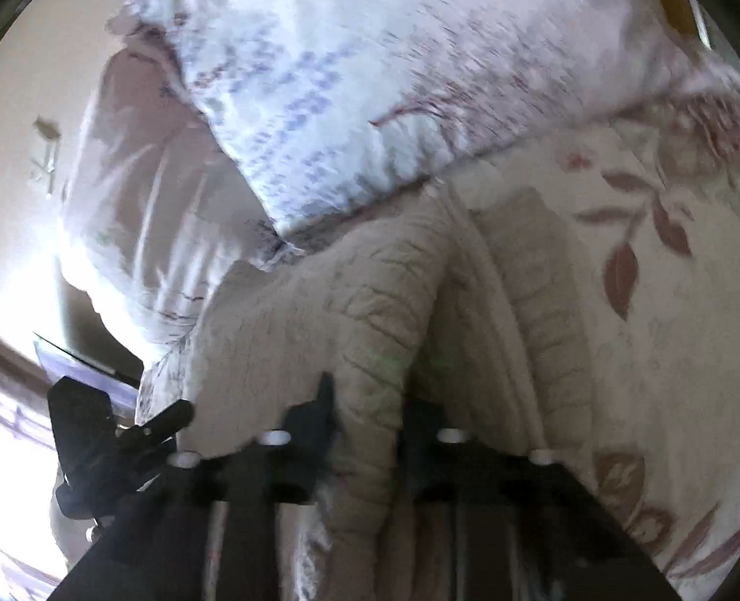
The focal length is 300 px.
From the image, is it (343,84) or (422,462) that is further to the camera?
(343,84)

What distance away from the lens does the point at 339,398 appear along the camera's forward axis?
9.7 cm

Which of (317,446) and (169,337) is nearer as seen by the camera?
(317,446)

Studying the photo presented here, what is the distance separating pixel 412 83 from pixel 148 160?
0.867 feet

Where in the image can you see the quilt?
(657, 329)

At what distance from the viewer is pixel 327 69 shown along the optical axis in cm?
14.6

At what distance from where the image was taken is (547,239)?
0.136m

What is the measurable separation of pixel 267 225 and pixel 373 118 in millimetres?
171

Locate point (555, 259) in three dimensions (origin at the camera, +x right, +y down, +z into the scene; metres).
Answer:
(0.093, -0.021, 0.129)

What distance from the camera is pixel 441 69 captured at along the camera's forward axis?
130mm

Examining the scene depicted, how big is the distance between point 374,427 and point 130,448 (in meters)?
0.175

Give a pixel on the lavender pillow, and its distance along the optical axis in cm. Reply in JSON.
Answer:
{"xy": [364, 110], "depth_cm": 16.0}

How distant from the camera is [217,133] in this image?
21.2 centimetres

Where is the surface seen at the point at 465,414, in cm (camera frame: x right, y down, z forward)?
(3.9, 4.7, 11.3)

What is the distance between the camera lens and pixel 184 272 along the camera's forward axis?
305 millimetres

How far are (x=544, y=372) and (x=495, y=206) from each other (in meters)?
0.104

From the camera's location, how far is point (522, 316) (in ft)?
0.427

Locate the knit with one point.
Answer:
(364, 329)

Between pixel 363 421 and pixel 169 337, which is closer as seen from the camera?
pixel 363 421

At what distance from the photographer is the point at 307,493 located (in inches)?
2.49
